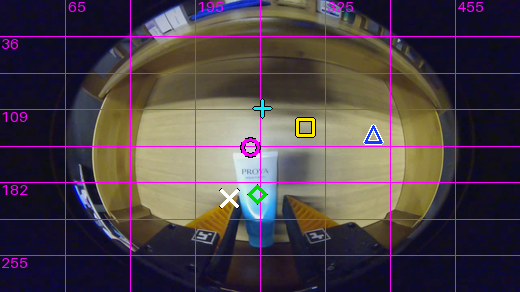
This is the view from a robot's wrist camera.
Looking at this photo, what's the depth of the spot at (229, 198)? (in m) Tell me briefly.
I'd estimate 0.138 metres.

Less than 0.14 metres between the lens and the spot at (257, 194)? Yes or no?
yes

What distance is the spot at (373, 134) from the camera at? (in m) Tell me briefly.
The spot at (373, 134) sits about 0.130 metres away.

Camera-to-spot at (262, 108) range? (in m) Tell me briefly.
About 0.146 metres from the camera.

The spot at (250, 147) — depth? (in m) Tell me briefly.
It's roughly 0.142 metres from the lens.

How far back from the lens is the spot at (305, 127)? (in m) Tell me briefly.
The camera is 0.140 metres from the spot at (305, 127).

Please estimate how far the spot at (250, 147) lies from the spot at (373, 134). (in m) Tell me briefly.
I'd say 0.170 metres.

